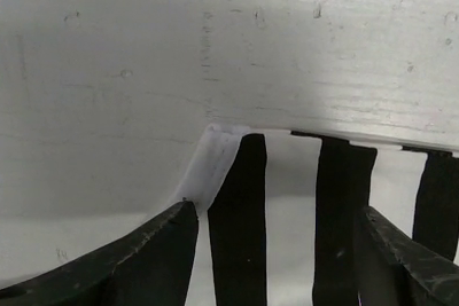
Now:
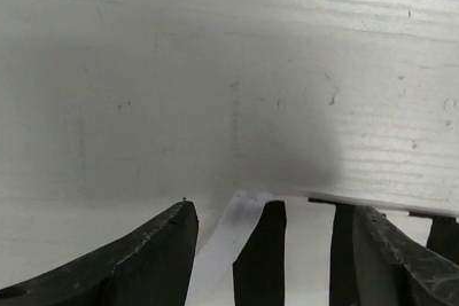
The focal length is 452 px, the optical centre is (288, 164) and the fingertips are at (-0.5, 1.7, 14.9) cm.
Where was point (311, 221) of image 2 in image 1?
[294, 157]
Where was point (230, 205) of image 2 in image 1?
[202, 141]
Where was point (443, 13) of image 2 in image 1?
out of view
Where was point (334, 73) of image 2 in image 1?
out of view
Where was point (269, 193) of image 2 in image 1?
[246, 126]
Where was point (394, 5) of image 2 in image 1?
out of view
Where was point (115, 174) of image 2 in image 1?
[67, 103]
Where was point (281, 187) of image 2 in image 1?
[260, 116]
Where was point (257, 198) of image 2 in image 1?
[233, 132]
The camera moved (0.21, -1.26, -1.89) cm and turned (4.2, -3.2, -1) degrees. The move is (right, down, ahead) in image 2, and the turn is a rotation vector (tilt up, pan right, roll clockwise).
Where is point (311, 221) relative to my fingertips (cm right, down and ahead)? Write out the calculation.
Match in image 1: (294, 157)
Lens distortion: small
With the camera's turn undone = (294, 157) rotated by (-4.2, 3.2, 1) degrees = (319, 191)
Shift in y = 191 - 221 = -30 px
Pixels from centre = 191 - 164 = 27 px
Depth = (focal length · move down - pixels from centre · move ahead) / shift = (452 · (-1.26) - 27 · (-1.89)) / (-30) = (-569.52 - (-51.03)) / (-30) = -518.49 / (-30) = 17.3 cm
Right of the camera = (x - centre x) · depth / focal length = (311 - 288) · 17.3 / 452 = 0.9 cm
Down from the camera = (y - centre y) · depth / focal length = (221 - 164) · 17.3 / 452 = 2.2 cm
From the fingertips = (right, down, depth) - fingertips = (0.9, 2.2, 17.3) - (-0.5, 1.7, 14.9) = (1.4, 0.5, 2.4) cm
If I closed now, would that point be between the fingertips? no
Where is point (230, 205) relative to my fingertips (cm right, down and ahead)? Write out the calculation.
Match in image 1: (202, 141)
Lens distortion: small
With the camera's turn undone = (202, 141) rotated by (-4.2, 3.2, 1) degrees = (228, 173)
Shift in y = 173 - 205 = -32 px
Pixels from centre = 173 - 164 = 9 px
Depth = (focal length · move down - pixels from centre · move ahead) / shift = (452 · (-1.26) - 9 · (-1.89)) / (-32) = (-569.52 - (-17.01)) / (-32) = -552.51 / (-32) = 17.3 cm
Right of the camera = (x - centre x) · depth / focal length = (230 - 288) · 17.3 / 452 = -2.2 cm
Down from the camera = (y - centre y) · depth / focal length = (205 - 164) · 17.3 / 452 = 1.6 cm
From the fingertips = (right, down, depth) - fingertips = (-2.2, 1.6, 17.3) - (-0.5, 1.7, 14.9) = (-1.7, -0.1, 2.4) cm
If I closed now, would that point be between the fingertips? no
